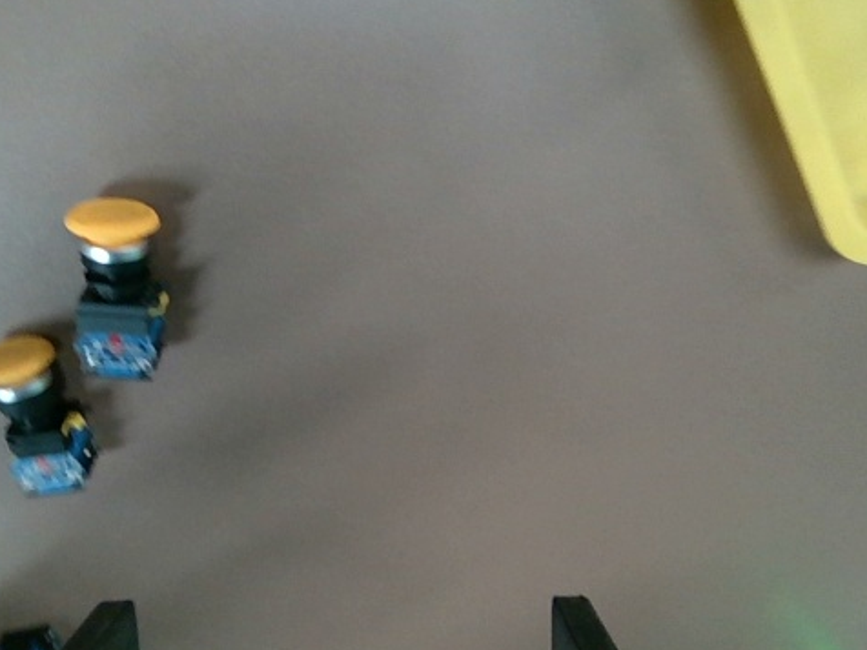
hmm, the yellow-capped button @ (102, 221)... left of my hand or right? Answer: Left for the yellow-capped button @ (102, 221).
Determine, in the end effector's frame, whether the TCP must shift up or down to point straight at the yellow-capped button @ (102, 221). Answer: Move the gripper up.
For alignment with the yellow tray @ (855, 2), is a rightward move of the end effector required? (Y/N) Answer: Y
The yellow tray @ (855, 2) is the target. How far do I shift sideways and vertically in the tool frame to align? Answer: It's 8.3 inches to the right and 7.7 inches up in the gripper's frame.
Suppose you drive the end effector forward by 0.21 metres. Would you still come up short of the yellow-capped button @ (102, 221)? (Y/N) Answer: N
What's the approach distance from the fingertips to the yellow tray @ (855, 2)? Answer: Still 6.3 inches.
